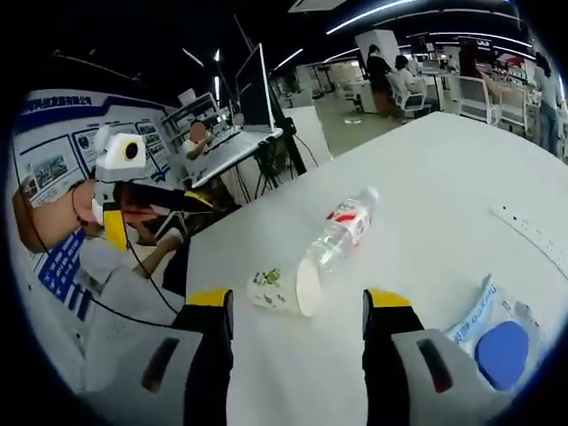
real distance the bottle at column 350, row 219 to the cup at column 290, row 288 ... 0.126 m
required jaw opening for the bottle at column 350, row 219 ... 0.058 m
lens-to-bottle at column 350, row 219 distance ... 0.255 m
